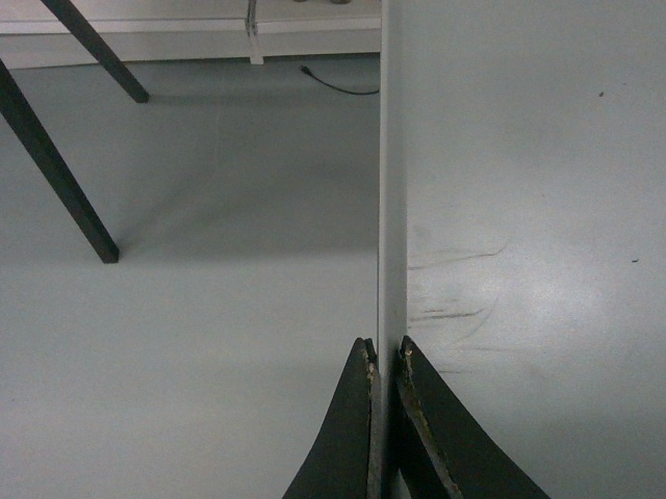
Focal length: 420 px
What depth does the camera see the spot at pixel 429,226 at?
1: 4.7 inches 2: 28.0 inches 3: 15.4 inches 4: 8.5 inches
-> 1: 4.7 inches
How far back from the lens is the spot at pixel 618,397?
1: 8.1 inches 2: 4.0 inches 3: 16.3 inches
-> 2: 4.0 inches
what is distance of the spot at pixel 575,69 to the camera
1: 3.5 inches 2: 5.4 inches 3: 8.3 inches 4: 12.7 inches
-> 2: 5.4 inches
